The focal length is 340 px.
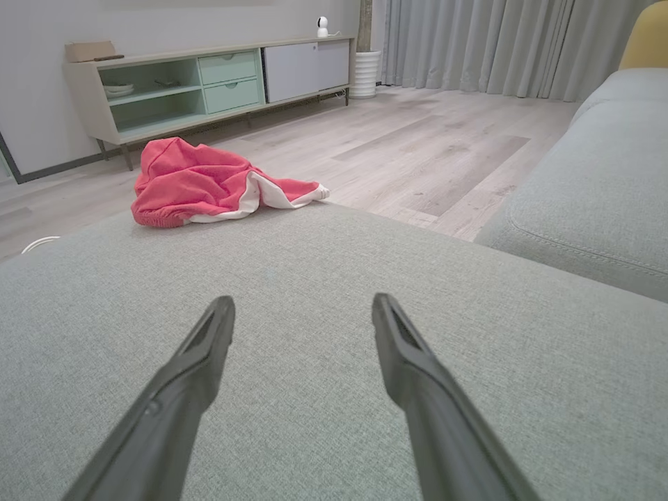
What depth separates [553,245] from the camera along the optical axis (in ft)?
1.534

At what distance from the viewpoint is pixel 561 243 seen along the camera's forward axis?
46.5cm

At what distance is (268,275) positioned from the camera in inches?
12.40

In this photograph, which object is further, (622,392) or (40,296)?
(40,296)

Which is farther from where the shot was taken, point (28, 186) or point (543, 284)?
point (28, 186)

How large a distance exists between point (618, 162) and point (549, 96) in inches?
119.96

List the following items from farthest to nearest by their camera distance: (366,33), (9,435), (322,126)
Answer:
(366,33) → (322,126) → (9,435)

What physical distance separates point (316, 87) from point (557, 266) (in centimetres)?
253.9

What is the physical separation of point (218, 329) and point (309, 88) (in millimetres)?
2783

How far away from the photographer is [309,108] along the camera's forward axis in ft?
9.886

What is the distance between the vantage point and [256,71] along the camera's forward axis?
7.127ft

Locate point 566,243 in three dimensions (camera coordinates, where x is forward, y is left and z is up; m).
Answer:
(0.464, -0.295, 0.008)

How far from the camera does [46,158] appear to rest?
1696mm

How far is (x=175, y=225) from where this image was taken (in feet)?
1.342

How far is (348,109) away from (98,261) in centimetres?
283.0

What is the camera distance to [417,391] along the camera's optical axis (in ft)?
0.248

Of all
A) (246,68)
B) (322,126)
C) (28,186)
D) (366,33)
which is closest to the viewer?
(28,186)

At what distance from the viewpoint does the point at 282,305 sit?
10.90 inches

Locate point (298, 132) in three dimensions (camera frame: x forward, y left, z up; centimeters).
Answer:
(232.3, 24.3, 77.9)

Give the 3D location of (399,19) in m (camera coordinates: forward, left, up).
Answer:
(3.583, -0.628, 2.263)

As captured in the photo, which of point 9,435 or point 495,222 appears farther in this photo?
point 495,222

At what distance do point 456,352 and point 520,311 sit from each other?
77 millimetres

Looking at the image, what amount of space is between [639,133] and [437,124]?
1.696 meters
